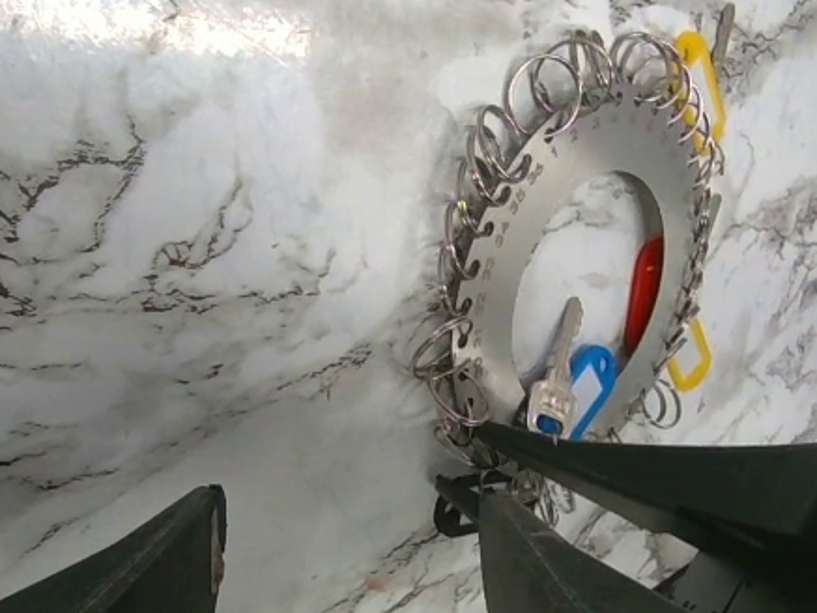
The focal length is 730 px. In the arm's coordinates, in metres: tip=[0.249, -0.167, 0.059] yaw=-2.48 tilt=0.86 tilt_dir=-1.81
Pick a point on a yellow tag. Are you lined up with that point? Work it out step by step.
Yellow tag: pixel (685, 382)
Where the gripper would land if it went straight down: (227, 434)
Offset right in the image ≈ 0.248 m
Offset up in the image ≈ -0.047 m, ignoring height (the point only appears above the landing spot because of the viewpoint)
Image right, in the arm's axes = (cos(yaw), sin(yaw)) = (cos(-2.48), sin(-2.48)) = (-0.789, -0.614)
Image up, in the arm's axes = (-sin(yaw), cos(yaw)) = (0.614, -0.789)
Move = offset right × image right + offset up × image up = 0.248 × (-0.789, -0.614) + (-0.047) × (0.614, -0.789) = (-0.225, -0.115) m
Goal = tip + move = (0.249, -0.167) + (-0.225, -0.115) = (0.024, -0.282) m
Length of the move = √((-0.225)² + (-0.115)²) = 0.253 m
Lined up (within 0.02 m)? 0.253 ≥ 0.02, so no
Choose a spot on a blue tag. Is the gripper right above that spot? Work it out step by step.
Blue tag: pixel (593, 365)
Where the gripper would land if it went straight down: (227, 434)
Offset right in the image ≈ 0.155 m
Offset up in the image ≈ -0.016 m, ignoring height (the point only appears above the landing spot because of the viewpoint)
Image right, in the arm's axes = (cos(yaw), sin(yaw)) = (cos(-2.48), sin(-2.48)) = (-0.789, -0.614)
Image up, in the arm's axes = (-sin(yaw), cos(yaw)) = (0.614, -0.789)
Move = offset right × image right + offset up × image up = 0.155 × (-0.789, -0.614) + (-0.016) × (0.614, -0.789) = (-0.132, -0.083) m
Goal = tip + move = (0.249, -0.167) + (-0.132, -0.083) = (0.117, -0.250) m
Length of the move = √((-0.132)² + (-0.083)²) = 0.156 m
Lined up (within 0.02 m)? 0.156 ≥ 0.02, so no
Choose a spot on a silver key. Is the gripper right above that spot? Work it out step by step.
Silver key: pixel (552, 412)
Where the gripper would land if it went straight down: (227, 434)
Offset right in the image ≈ 0.124 m
Offset up in the image ≈ -0.025 m, ignoring height (the point only appears above the landing spot because of the viewpoint)
Image right, in the arm's axes = (cos(yaw), sin(yaw)) = (cos(-2.48), sin(-2.48)) = (-0.789, -0.614)
Image up, in the arm's axes = (-sin(yaw), cos(yaw)) = (0.614, -0.789)
Move = offset right × image right + offset up × image up = 0.124 × (-0.789, -0.614) + (-0.025) × (0.614, -0.789) = (-0.113, -0.056) m
Goal = tip + move = (0.249, -0.167) + (-0.113, -0.056) = (0.136, -0.223) m
Length of the move = √((-0.113)² + (-0.056)²) = 0.126 m
Lined up (within 0.02 m)? 0.126 ≥ 0.02, so no
